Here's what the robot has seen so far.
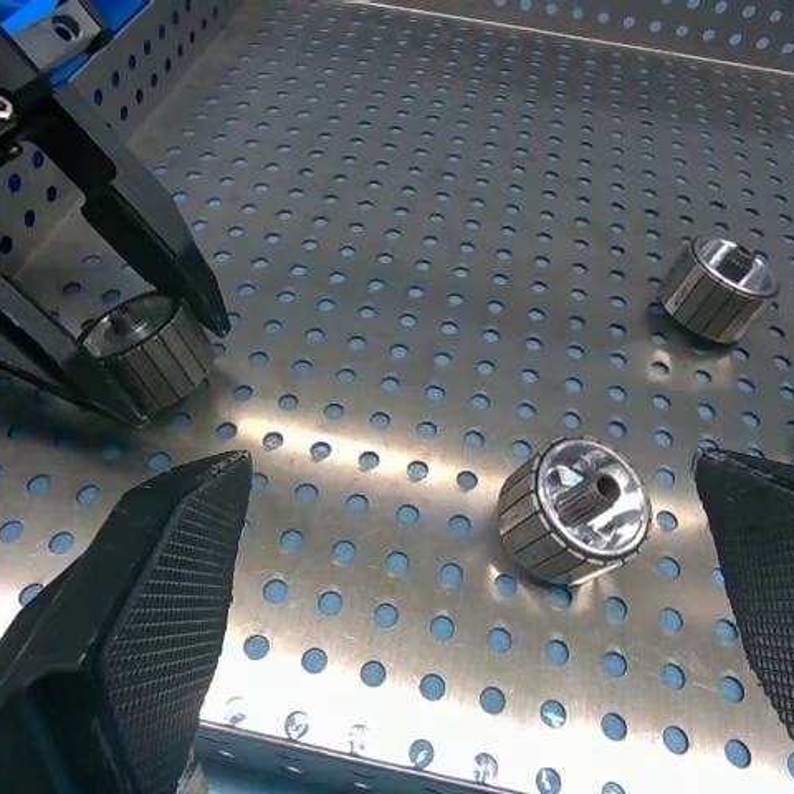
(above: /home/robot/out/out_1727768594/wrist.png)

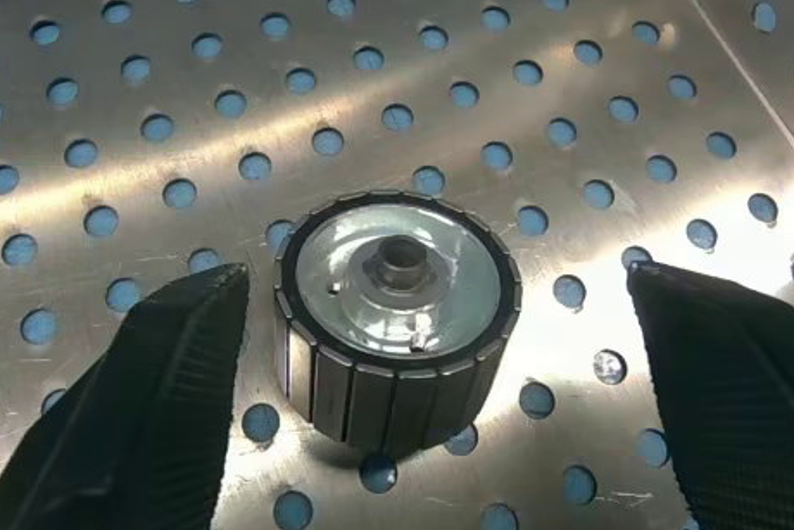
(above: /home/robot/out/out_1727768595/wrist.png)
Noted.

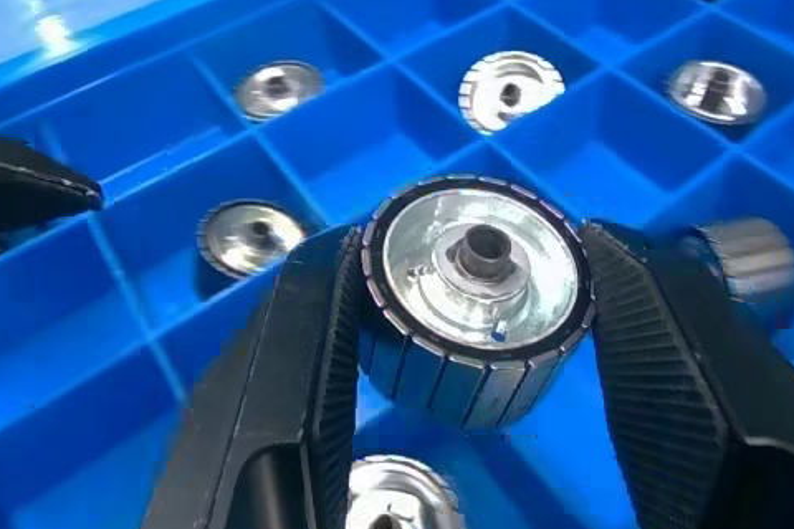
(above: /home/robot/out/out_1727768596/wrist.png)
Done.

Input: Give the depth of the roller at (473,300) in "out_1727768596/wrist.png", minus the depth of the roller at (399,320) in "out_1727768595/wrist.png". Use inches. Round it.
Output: -1 in
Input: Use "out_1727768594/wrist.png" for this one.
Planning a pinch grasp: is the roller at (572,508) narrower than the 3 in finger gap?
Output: yep
